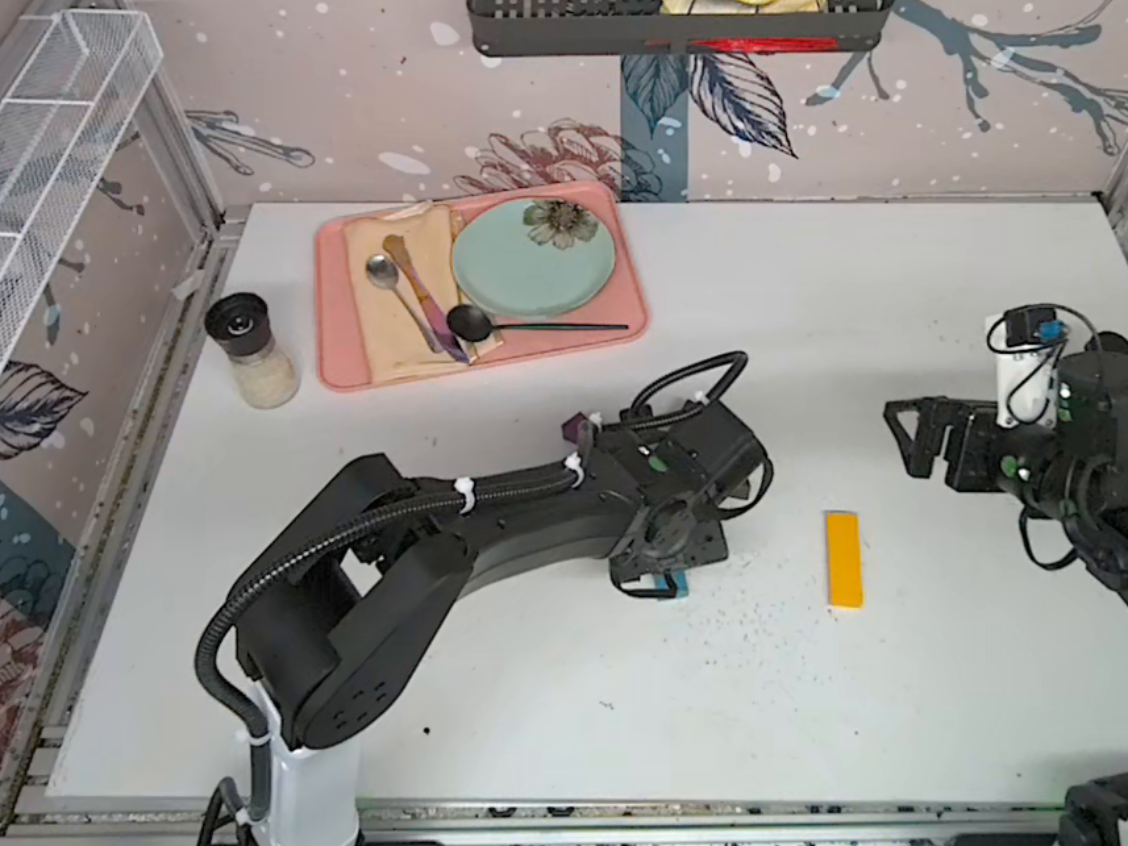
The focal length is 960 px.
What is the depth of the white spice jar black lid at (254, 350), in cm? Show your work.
Opposite edges: (223, 294), (286, 407)
Physical size ~ 14.2 cm
Size in the image = sqrt((286 - 223)**2 + (407 - 294)**2) = 129 px
Distance from the camera = focal length * physical size / size in the image = 960 * 14.2 / 129 = 105.7 cm
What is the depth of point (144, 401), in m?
1.105
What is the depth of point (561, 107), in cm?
116.6
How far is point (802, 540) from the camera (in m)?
0.947
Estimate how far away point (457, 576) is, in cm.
48.0
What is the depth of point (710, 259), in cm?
118.5
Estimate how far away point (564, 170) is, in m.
1.231
